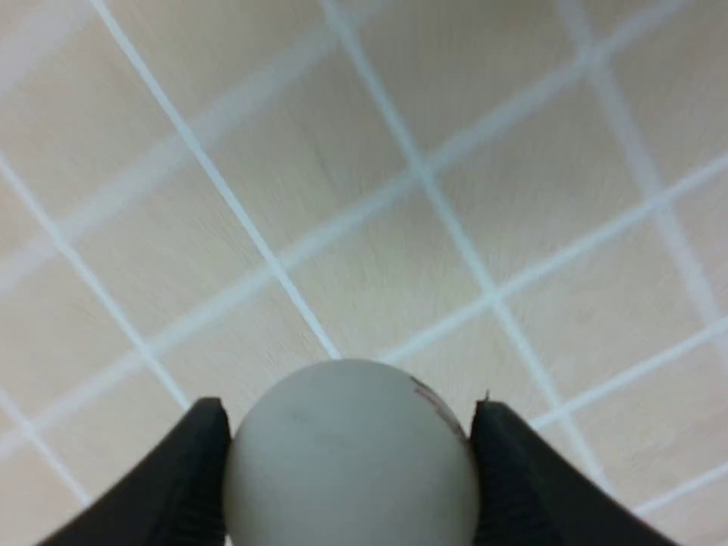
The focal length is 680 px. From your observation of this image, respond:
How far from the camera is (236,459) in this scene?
0.097m

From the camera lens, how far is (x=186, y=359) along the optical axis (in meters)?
0.190

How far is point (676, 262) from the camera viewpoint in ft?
0.585

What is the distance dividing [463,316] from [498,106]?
5.5cm

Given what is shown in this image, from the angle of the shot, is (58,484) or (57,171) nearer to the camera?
(57,171)

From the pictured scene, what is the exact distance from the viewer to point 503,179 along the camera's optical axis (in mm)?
171

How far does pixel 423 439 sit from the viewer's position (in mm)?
93

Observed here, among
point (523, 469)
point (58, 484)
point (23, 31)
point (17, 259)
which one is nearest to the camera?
point (523, 469)

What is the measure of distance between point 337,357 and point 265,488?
0.326 feet

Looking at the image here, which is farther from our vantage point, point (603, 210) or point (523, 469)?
point (603, 210)

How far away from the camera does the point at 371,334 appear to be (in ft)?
0.611

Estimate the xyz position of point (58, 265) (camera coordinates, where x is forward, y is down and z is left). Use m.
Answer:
(0.181, -0.002, 0.082)

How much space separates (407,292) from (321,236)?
27mm

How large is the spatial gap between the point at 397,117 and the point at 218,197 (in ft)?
0.162

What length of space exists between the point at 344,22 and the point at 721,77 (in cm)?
8.7

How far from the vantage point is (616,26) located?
15.7 centimetres

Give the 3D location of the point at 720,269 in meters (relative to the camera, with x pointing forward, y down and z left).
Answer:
(0.179, -0.001, -0.091)

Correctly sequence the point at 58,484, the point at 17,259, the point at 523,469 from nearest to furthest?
1. the point at 523,469
2. the point at 17,259
3. the point at 58,484

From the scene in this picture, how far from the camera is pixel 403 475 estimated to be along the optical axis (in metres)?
0.089

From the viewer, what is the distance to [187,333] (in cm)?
18.7

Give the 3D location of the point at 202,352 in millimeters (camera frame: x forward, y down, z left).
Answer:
(189, 22, 45)

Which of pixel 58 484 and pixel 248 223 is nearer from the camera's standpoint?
pixel 248 223

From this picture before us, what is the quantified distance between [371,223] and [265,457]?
9.3cm
